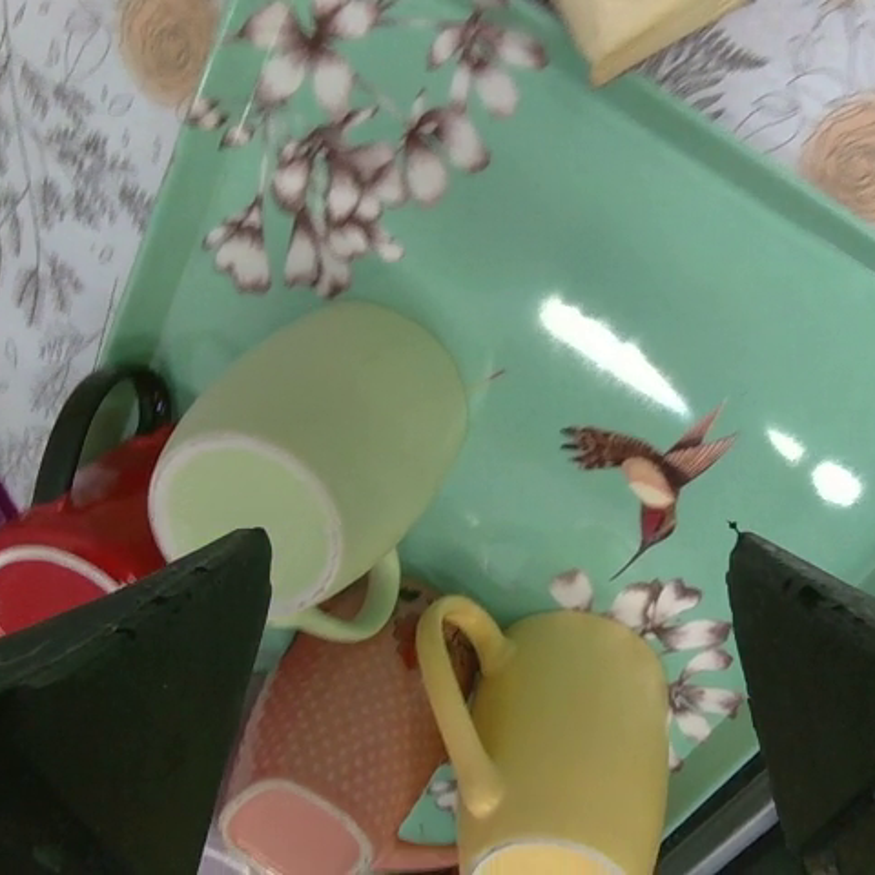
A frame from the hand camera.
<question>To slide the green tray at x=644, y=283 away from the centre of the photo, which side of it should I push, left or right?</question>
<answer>left</answer>
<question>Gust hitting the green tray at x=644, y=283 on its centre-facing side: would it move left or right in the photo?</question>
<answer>right</answer>
